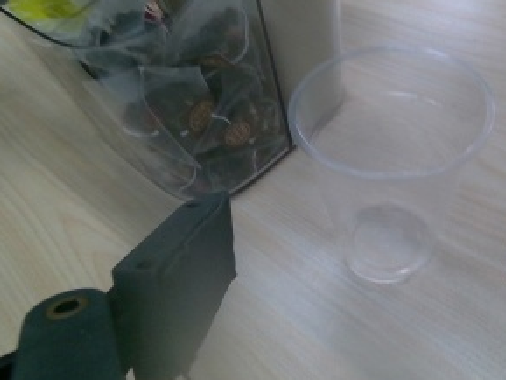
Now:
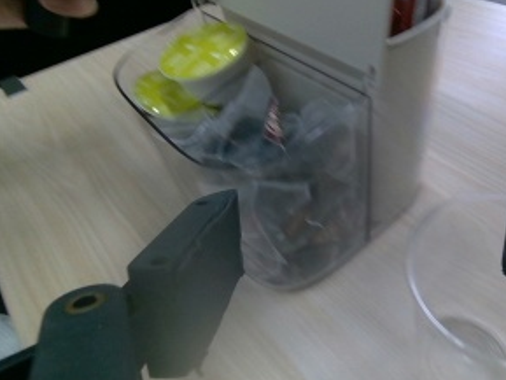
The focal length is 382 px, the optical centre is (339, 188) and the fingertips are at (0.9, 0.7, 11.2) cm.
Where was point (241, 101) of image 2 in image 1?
out of view
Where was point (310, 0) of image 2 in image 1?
out of view
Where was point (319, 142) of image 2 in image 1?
[204, 20]
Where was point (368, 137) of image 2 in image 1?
[261, 18]
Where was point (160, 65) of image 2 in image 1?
out of view
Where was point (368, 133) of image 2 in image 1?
[260, 14]
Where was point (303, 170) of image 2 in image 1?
[193, 53]
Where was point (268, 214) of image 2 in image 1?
[164, 106]
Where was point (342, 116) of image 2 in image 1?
out of view
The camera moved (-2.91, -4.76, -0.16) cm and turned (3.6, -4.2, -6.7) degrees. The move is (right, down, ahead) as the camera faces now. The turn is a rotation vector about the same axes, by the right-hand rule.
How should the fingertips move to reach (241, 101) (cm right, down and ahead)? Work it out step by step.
Match in image 1: out of view, so can't triangulate
Depth ~ 19.2 cm
Right of the camera = (x - centre x) * depth / focal length = (241 - 339) * 19.2 / 382 = -4.9 cm
Down from the camera = (y - centre y) * depth / focal length = (101 - 188) * 19.2 / 382 = -4.4 cm
From the fingertips = (right, down, depth) - fingertips = (-4.9, -4.4, 19.2) - (0.9, 0.7, 11.2) = (-5.8, -5.1, 8.0) cm
Between the fingers? no
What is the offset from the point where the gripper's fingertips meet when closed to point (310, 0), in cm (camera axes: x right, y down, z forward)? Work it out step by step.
Match in image 1: out of view, so can't triangulate
Depth ~ 17.1 cm
Right of the camera = (x - centre x) * depth / focal length = (310 - 339) * 17.1 / 382 = -1.3 cm
Down from the camera = (y - centre y) * depth / focal length = (0 - 188) * 17.1 / 382 = -8.4 cm
From the fingertips = (right, down, depth) - fingertips = (-1.3, -8.4, 17.1) - (0.9, 0.7, 11.2) = (-2.2, -9.1, 5.9) cm
Between the fingers? no
